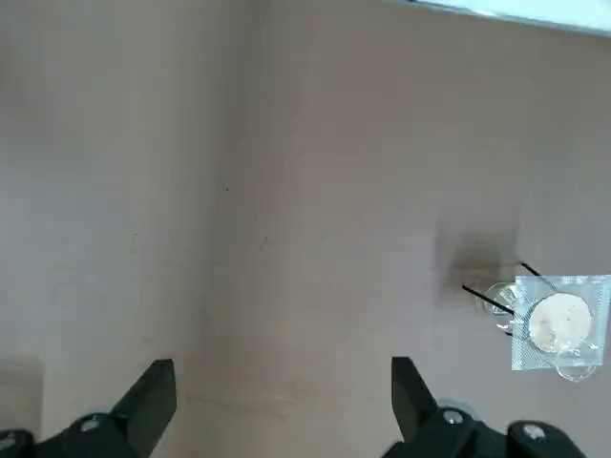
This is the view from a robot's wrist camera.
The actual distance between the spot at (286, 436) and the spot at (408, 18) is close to 0.682 m.
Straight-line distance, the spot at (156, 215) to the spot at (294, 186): 0.213 m.
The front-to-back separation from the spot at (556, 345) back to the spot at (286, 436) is 0.142 m.
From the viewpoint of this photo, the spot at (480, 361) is 0.609 m away.
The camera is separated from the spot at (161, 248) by 0.564 m.
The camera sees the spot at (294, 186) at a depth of 0.560 m.
